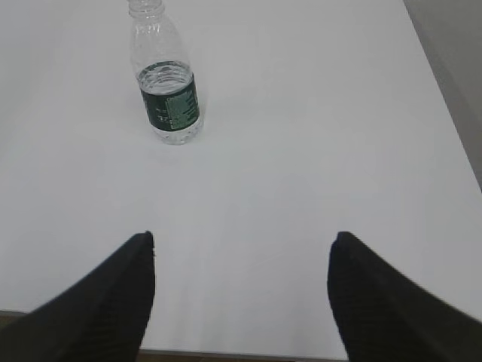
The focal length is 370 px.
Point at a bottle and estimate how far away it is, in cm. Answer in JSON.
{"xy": [160, 60], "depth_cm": 36.5}
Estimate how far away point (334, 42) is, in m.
0.565
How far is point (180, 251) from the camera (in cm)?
35.9
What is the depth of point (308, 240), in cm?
36.2
